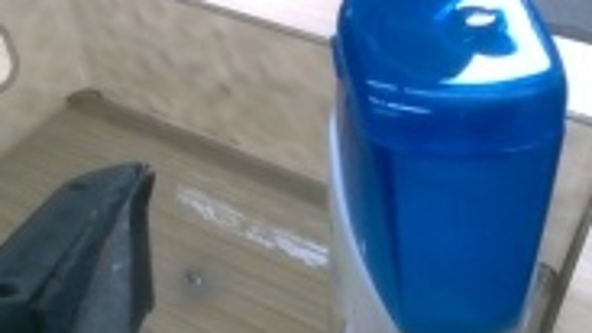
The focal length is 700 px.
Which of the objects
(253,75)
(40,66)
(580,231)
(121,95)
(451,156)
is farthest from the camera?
(121,95)

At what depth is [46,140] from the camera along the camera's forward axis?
13.66 inches

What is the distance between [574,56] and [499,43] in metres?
0.33

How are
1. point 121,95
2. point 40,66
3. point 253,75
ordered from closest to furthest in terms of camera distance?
point 253,75
point 40,66
point 121,95

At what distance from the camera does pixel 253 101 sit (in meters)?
0.32

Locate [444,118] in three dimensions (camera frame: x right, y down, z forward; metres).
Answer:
(0.020, -0.007, 0.094)

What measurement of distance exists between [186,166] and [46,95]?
0.269ft

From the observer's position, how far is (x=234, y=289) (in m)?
0.28

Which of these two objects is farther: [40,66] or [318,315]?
[40,66]

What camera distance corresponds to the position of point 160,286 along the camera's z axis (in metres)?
0.28

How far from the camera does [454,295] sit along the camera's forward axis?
0.341 feet

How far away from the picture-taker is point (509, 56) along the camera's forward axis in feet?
0.32

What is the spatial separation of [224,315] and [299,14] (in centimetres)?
21.9

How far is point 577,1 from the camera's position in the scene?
5.147ft

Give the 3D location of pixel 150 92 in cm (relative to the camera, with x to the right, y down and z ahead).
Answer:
(-7.2, -3.7, 35.0)

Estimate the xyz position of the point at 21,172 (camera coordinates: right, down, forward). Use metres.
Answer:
(-0.129, 0.003, 0.332)

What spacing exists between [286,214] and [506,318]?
20.6 centimetres

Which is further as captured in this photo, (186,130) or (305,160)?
(186,130)

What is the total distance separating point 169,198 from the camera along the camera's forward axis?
0.32 m

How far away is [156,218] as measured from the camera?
0.31 meters

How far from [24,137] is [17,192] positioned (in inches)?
1.44

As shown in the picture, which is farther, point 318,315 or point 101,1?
point 101,1
